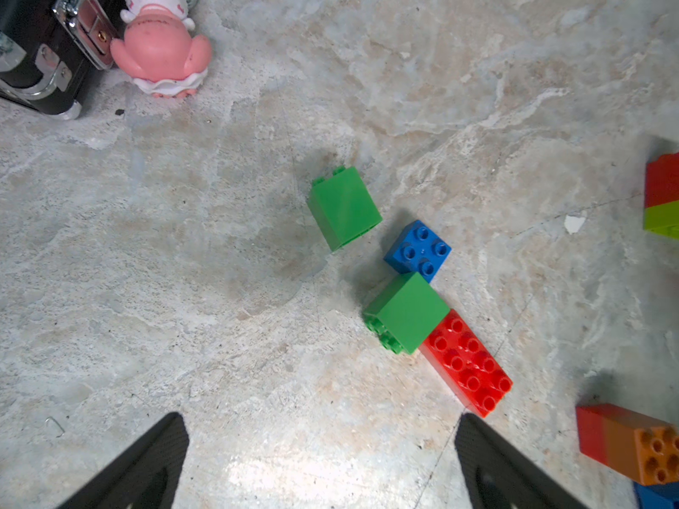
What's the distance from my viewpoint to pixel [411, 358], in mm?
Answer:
About 210 mm.
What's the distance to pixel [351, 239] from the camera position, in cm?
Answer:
About 19.8 cm.
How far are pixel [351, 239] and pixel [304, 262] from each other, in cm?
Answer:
About 3.6 cm.
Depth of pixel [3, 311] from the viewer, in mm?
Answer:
About 162 mm.
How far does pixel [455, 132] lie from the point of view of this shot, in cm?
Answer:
About 24.0 cm.
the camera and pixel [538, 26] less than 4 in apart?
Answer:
No.
